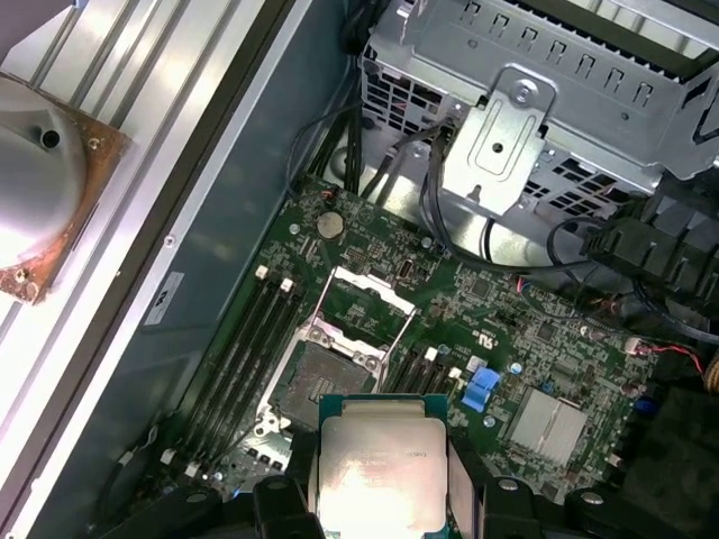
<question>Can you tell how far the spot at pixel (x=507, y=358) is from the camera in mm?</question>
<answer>331</answer>
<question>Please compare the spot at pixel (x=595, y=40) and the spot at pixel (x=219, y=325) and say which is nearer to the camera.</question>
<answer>spot at pixel (x=595, y=40)</answer>
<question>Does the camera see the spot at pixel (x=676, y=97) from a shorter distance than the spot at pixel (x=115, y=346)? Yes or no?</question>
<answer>No</answer>
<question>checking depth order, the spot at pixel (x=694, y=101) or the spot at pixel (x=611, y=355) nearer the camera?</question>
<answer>spot at pixel (x=694, y=101)</answer>
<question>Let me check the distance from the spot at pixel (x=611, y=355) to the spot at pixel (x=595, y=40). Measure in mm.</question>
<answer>217</answer>
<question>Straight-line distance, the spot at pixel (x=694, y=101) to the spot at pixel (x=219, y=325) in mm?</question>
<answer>331</answer>
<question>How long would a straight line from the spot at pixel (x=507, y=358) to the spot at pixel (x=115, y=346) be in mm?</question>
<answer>260</answer>
